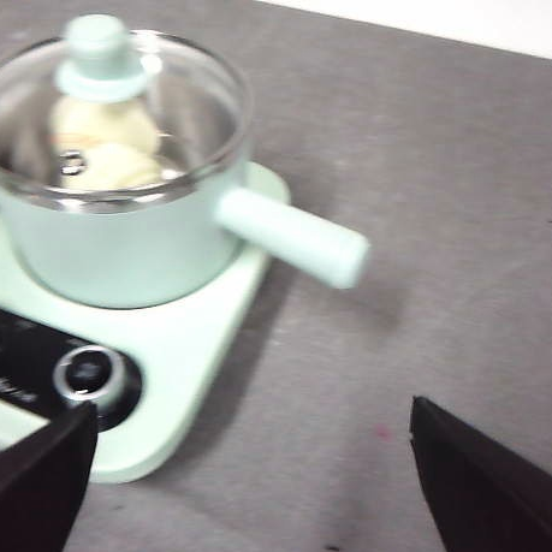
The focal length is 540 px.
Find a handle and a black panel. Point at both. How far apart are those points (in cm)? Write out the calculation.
Handle: at (291, 236), depth ~ 28.2 cm
Black panel: at (16, 362), depth ~ 29.9 cm
Offset in the image plane ~ 16.5 cm
Depth offset = 29.9 - 28.2 = 1.7 cm
Distance = sqrt(offset in the image plane**2 + depth offset**2) = sqrt(16.5**2 + 1.7**2) = 16.6 cm
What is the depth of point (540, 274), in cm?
42.9
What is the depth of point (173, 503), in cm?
31.1
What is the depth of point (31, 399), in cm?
28.6
